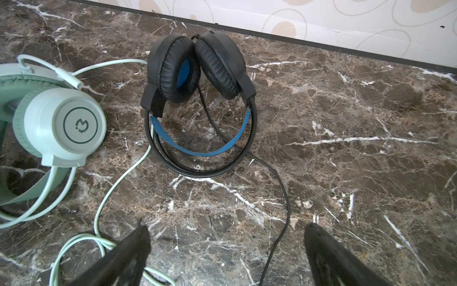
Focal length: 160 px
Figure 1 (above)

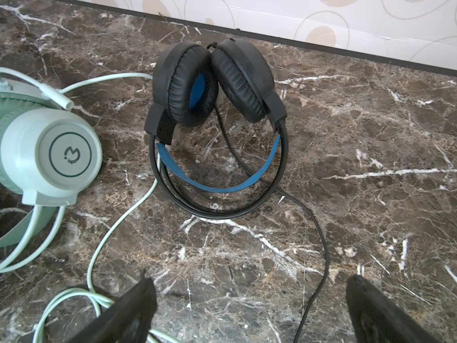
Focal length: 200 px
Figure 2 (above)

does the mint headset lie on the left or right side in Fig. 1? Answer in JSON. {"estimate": "left"}
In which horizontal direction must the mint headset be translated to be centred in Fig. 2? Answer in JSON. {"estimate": "right"}
